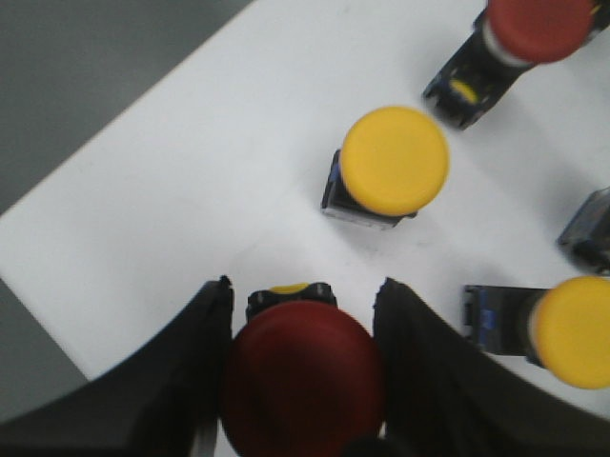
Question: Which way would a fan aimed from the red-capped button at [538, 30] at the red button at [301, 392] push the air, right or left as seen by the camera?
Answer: Left

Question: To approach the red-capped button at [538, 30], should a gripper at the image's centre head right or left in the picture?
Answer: Right

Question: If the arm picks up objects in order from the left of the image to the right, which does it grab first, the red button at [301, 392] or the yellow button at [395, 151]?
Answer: The red button

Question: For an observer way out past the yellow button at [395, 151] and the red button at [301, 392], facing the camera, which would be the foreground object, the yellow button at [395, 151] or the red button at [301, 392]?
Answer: The yellow button

